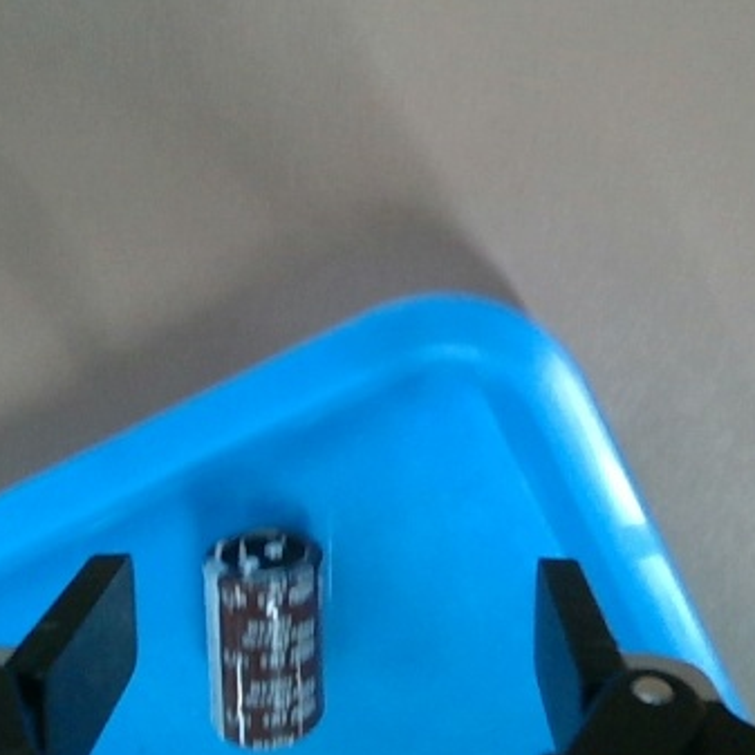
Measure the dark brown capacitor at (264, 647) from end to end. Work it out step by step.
Real span ≈ 5.2 cm
Endpoints: (264, 529), (264, 749)
Span in the image = 749 - 529 = 220 px
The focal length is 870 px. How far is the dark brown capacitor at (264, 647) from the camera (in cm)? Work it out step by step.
Distance = focal length × real span / span in the image = 870 × 5.2 / 220 = 20.6 cm
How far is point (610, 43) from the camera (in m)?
0.210
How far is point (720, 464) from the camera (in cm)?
23.0
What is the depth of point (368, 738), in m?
0.244
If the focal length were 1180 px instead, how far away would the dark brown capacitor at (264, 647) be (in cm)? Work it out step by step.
Distance = focal length × real span / span in the image = 1180 × 5.2 / 220 = 27.9 cm
